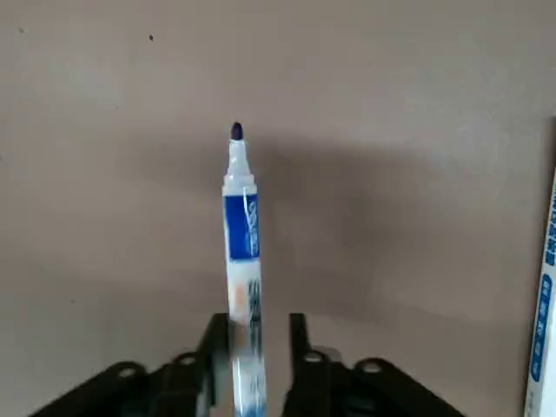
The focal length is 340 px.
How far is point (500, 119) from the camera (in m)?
0.167
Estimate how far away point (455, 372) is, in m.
0.193
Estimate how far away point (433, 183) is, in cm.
18.0
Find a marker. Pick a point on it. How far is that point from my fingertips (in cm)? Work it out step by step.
Where the fingertips would meet: pixel (260, 327), depth ≈ 15.6 cm
Marker: pixel (240, 187), depth ≈ 13.7 cm
Forward = object depth − fingertip depth = 13.7 − 15.6 = -1.9 cm
Right of the fingertips ≈ -0.7 cm
Down from the fingertips ≈ -6.4 cm
Straight-line distance = √(forward² + right² + down²) = √((-1.9)² + (-0.7)² + (-6.4)²) = 6.7 cm
